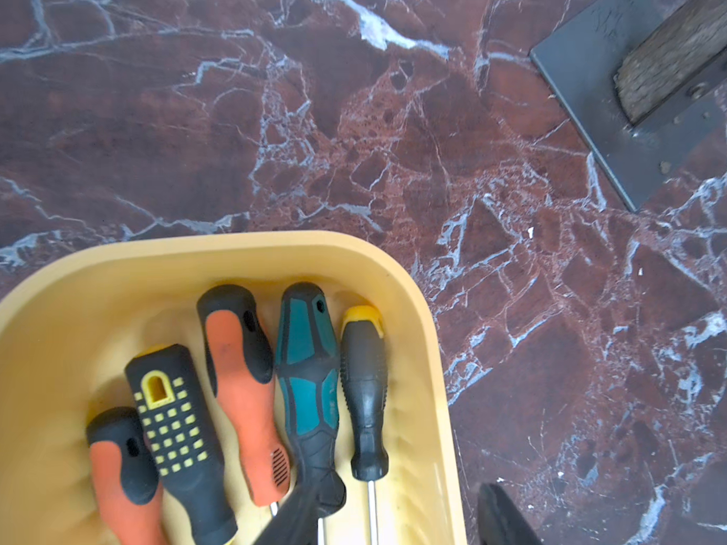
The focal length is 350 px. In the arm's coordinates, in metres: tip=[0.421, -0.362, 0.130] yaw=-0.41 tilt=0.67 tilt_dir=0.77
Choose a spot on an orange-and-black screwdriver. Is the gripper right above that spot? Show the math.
Orange-and-black screwdriver: pixel (124, 472)
Going straight down, the gripper lands at: (339, 427)
Gap right in the image ≈ -0.094 m
Gap up in the image ≈ -0.008 m
Image right, in the arm's axes = (cos(yaw), sin(yaw)) = (cos(-0.41), sin(-0.41)) = (0.917, -0.399)
Image up, in the arm's axes = (-sin(yaw), cos(yaw)) = (0.399, 0.917)
Move = gap right · image right + gap up · image up = -0.094 · (0.917, -0.399) + (-0.008) · (0.399, 0.917) = (-0.089, 0.030) m
Goal = tip + move = (0.421, -0.362) + (-0.089, 0.030) = (0.332, -0.332) m
Distance to move = √((-0.089)² + 0.030²) = 0.094 m
Lined up (within 0.02 m)? 0.094 ≥ 0.02, so no
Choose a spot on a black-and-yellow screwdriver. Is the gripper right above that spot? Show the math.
Black-and-yellow screwdriver: pixel (162, 378)
Going straight down, the gripper lands at: (339, 427)
Gap right in the image ≈ -0.082 m
Gap up in the image ≈ 0.029 m
Image right, in the arm's axes = (cos(yaw), sin(yaw)) = (cos(-0.41), sin(-0.41)) = (0.917, -0.399)
Image up, in the arm's axes = (-sin(yaw), cos(yaw)) = (0.399, 0.917)
Move = gap right · image right + gap up · image up = -0.082 · (0.917, -0.399) + 0.029 · (0.399, 0.917) = (-0.064, 0.059) m
Goal = tip + move = (0.421, -0.362) + (-0.064, 0.059) = (0.357, -0.303) m
Distance to move = √((-0.064)² + 0.059²) = 0.087 m
Lined up (within 0.02 m)? 0.087 ≥ 0.02, so no
